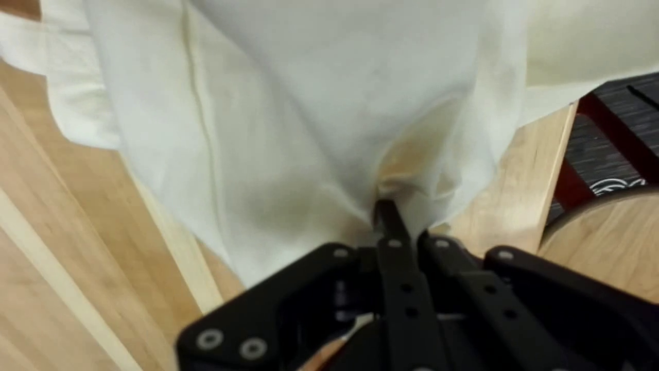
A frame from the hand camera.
- Point (423, 355): less than 5 in from camera? Write 1 for yes and 0 for no.
- 1
- Point (88, 304): less than 7.6 in from camera? Write 1 for yes and 0 for no.
- 0
- Point (415, 335): less than 7 in from camera? Write 1 for yes and 0 for no.
- 1
- Point (74, 187): less than 5.3 in from camera? Write 1 for yes and 0 for no.
- 0
